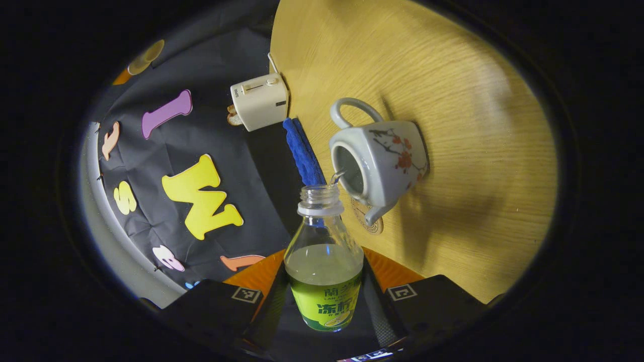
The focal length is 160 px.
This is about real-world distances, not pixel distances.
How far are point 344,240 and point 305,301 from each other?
6.6cm

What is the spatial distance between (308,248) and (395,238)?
147mm

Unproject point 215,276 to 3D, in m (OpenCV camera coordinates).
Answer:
(-0.582, 0.571, 0.596)

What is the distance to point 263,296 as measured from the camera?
0.06 m

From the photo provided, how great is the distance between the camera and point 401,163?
0.08m

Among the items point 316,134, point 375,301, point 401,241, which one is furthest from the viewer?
point 316,134

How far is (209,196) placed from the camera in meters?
0.52

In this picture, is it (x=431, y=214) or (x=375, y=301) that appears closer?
(x=375, y=301)

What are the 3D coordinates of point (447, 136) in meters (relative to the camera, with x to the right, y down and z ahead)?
(0.080, -0.035, 0.075)

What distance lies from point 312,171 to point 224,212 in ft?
1.40

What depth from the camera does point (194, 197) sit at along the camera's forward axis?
1.640 ft

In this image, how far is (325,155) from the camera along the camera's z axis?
1.065 ft

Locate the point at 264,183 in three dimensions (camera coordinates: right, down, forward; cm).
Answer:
(-21.1, -0.5, 56.9)

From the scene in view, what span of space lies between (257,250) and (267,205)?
0.25 metres

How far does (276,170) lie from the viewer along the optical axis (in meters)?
0.58

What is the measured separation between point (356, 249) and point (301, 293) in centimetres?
5.6

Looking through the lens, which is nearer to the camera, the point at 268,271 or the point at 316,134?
the point at 268,271

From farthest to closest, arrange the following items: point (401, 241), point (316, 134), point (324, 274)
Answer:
point (316, 134) > point (401, 241) > point (324, 274)

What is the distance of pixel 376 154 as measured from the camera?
7.2 centimetres

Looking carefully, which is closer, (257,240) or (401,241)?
(401,241)

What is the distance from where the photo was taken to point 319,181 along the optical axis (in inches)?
15.29

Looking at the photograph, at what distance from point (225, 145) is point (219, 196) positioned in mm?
223

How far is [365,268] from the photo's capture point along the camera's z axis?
10.1 centimetres
